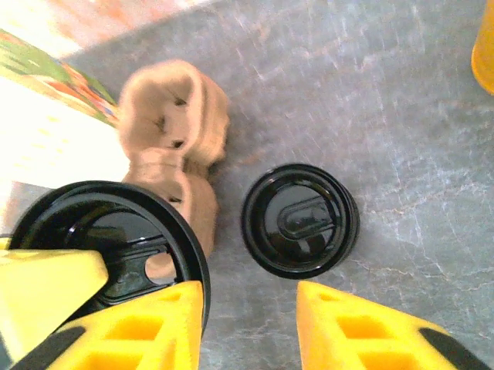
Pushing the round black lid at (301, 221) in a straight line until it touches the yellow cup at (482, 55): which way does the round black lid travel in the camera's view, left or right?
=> Right.
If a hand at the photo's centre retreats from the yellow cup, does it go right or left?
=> Left.
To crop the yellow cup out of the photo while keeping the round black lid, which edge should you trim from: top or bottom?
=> Top.
